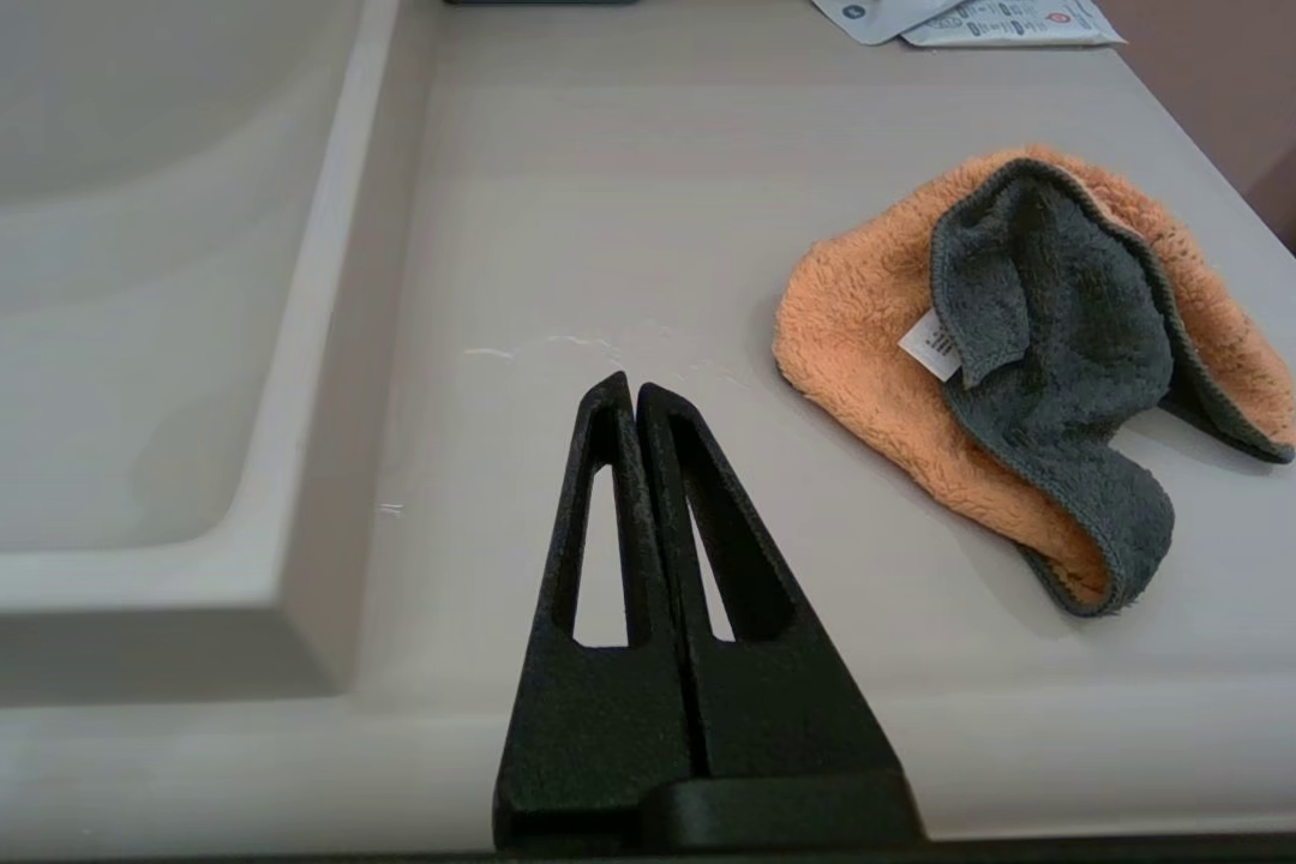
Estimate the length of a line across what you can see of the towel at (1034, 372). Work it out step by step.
Physical size ~ 12.2 cm
Opposite edges: (933, 495), (1166, 213)
Apparent size = sqrt((1166 - 933)**2 + (495 - 213)**2) = 366 px
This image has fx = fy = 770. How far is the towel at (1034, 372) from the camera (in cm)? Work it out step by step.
Distance from the camera = focal length * physical size / apparent size = 770 * 12.2 / 366 = 25.7 cm
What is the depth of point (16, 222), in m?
0.398
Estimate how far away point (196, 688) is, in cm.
20.8
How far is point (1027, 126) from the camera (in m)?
0.337
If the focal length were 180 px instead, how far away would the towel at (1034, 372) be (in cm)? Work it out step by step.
Distance from the camera = focal length * physical size / apparent size = 180 * 12.2 / 366 = 6.0 cm
